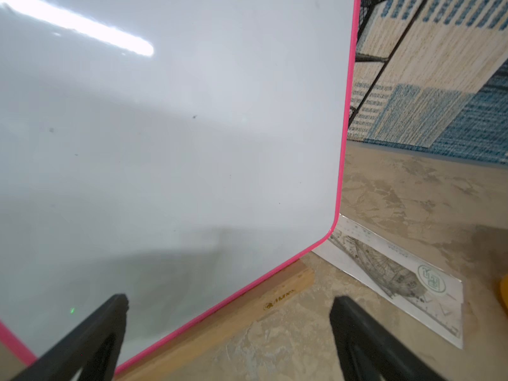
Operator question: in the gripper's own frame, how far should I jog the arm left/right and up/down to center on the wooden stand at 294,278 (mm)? Shift 58 millimeters right and 78 millimeters down.
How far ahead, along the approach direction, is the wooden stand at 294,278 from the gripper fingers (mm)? 82 millimeters from the fingertips.
